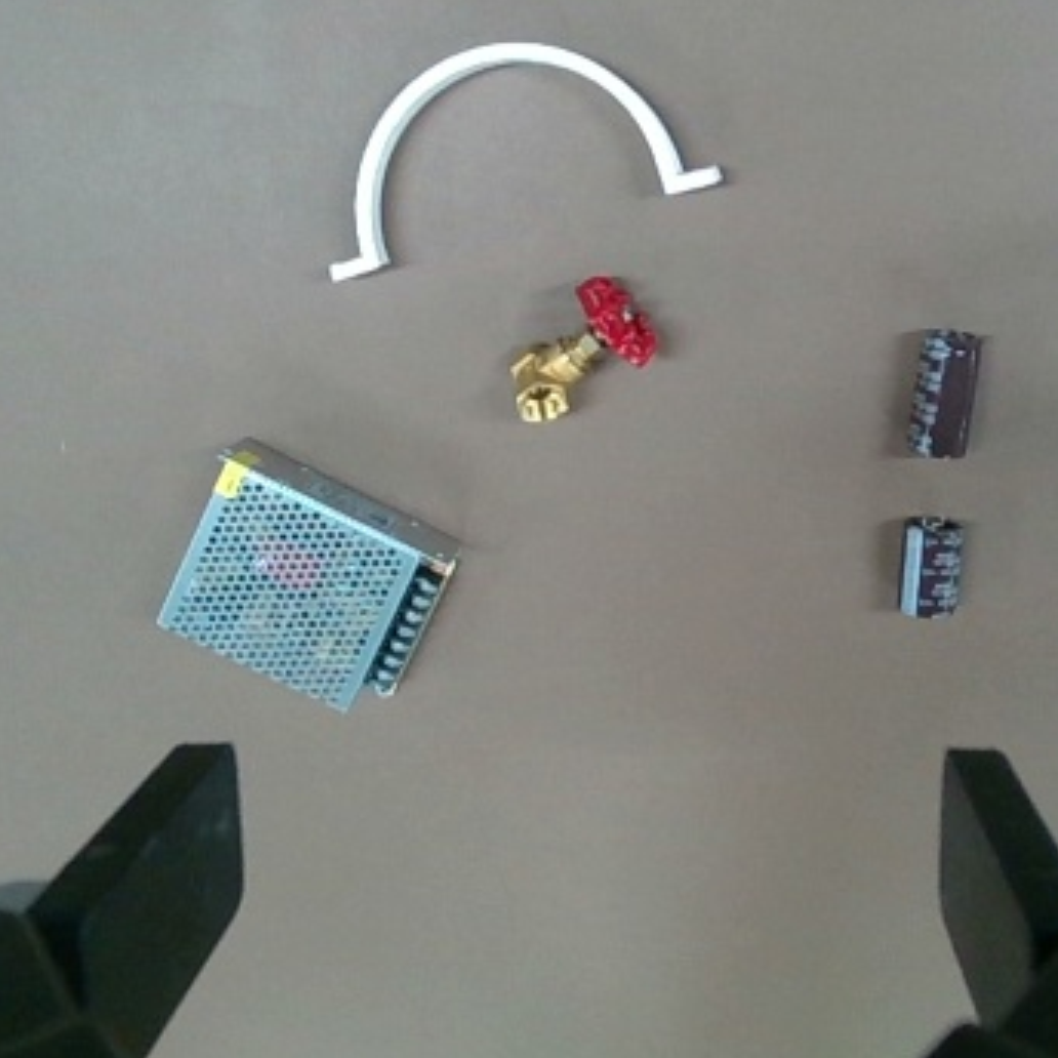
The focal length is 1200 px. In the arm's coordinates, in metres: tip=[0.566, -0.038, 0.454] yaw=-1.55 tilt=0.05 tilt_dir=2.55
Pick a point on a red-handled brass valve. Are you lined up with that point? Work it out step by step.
Red-handled brass valve: pixel (548, 367)
Where the gripper would land: (671, 369)
Offset right in the picture ≈ -0.060 m
Offset up in the picture ≈ 0.005 m
Picture right, in the arm's axes = (cos(yaw), sin(yaw)) = (cos(-1.55), sin(-1.55)) = (0.021, -1.000)
Picture up, in the arm's axes = (-sin(yaw), cos(yaw)) = (1.000, 0.021)
Move = offset right * picture right + offset up * picture up = -0.060 * (0.021, -1.000) + 0.005 * (1.000, 0.021) = (0.004, 0.060) m
Target = tip + move = (0.566, -0.038) + (0.004, 0.060) = (0.570, 0.022) m
Length of the move = sqrt(0.004^2 + 0.060^2) = 0.060 m
Lined up (within 0.02 m)? 0.060 >= 0.02, so no
